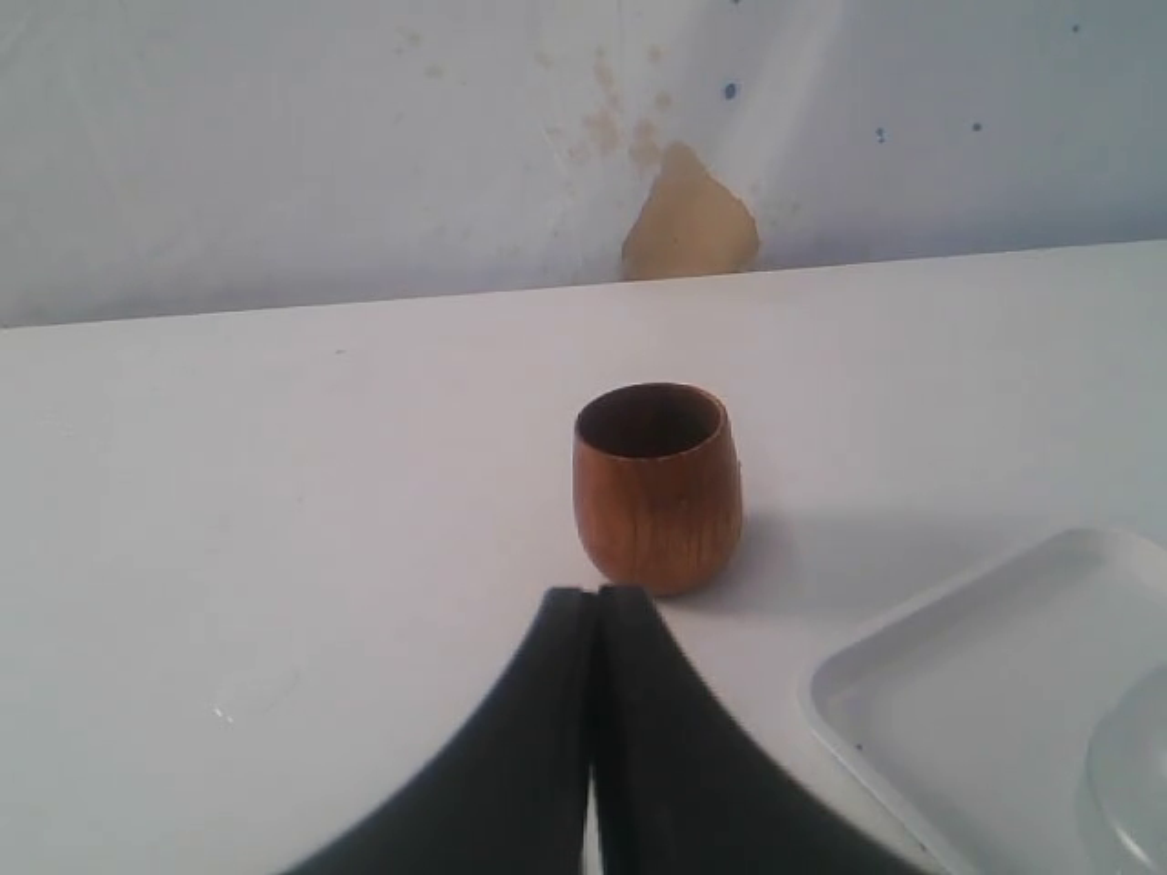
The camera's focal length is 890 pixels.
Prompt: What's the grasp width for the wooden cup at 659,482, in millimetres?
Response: ~72 millimetres

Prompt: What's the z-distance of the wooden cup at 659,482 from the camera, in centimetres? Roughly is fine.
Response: ~36 centimetres

